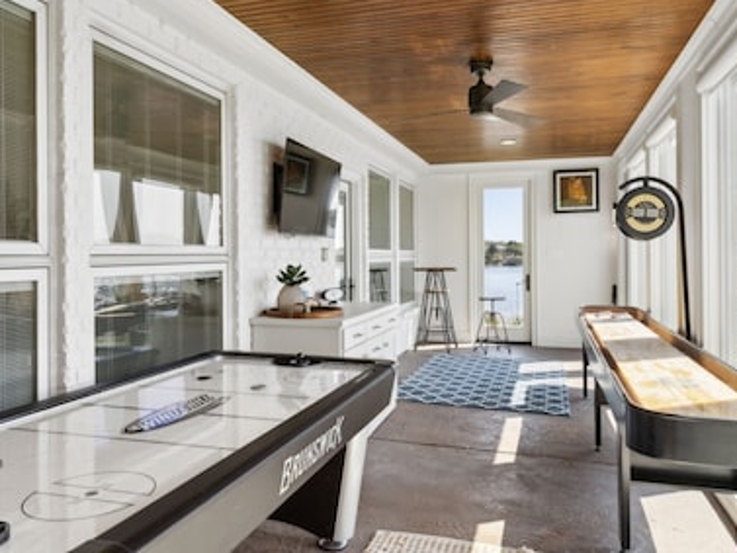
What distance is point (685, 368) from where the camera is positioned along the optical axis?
271cm

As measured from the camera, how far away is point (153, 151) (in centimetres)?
293

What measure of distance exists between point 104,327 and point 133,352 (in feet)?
0.82

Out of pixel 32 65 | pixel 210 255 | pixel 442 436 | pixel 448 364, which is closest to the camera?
pixel 32 65

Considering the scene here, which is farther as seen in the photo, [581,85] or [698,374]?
[581,85]

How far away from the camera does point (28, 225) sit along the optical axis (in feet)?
7.26

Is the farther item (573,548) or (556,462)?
(556,462)

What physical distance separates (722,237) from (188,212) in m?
2.99

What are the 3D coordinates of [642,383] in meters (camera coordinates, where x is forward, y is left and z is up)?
(2.40, -1.12, -0.43)

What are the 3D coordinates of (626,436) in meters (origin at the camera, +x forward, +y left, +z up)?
(2.06, -0.90, -0.55)

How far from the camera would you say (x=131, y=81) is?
9.04ft

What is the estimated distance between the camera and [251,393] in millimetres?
2191

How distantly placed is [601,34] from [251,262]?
251 cm

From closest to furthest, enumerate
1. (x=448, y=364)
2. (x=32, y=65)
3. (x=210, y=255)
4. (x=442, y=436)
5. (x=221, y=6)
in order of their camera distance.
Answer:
(x=32, y=65) < (x=221, y=6) < (x=210, y=255) < (x=442, y=436) < (x=448, y=364)

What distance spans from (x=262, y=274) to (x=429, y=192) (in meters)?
4.69

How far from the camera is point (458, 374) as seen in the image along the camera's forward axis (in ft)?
19.8

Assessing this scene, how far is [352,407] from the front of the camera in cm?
207

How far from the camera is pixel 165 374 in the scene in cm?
251

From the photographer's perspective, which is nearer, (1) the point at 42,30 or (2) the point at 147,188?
(1) the point at 42,30

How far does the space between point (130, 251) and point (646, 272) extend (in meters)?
4.84

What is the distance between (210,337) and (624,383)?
2.25 m

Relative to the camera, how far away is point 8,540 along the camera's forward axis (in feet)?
3.64

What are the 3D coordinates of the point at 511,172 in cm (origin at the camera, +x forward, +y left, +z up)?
(794, -195, 143)
